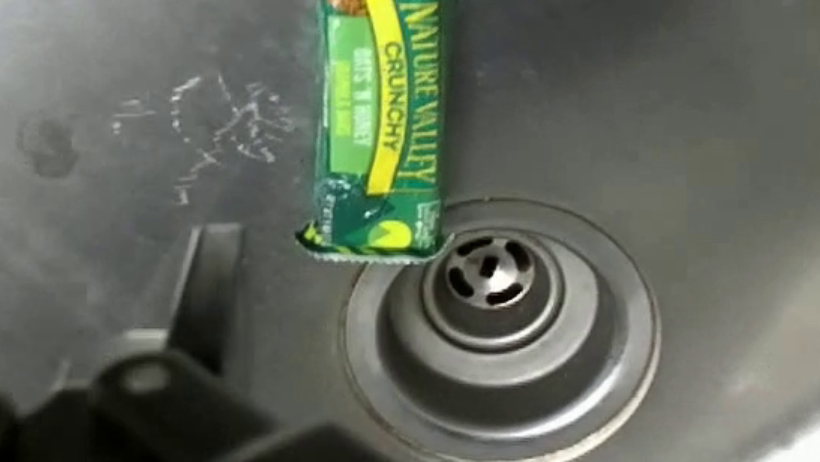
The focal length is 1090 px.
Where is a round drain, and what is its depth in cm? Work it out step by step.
Position in the image: (502, 335)
Edge pixels: (382, 425), (625, 255)
Size in pixels = sqrt((625 - 382)**2 + (425 - 255)**2) = 297 px
Real size ~ 11.4 cm
Distance = focal length * real size / size in pixels = 1090 * 11.4 / 297 = 41.8 cm
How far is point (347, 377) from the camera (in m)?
0.405
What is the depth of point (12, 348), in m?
0.402
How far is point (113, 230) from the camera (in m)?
0.382
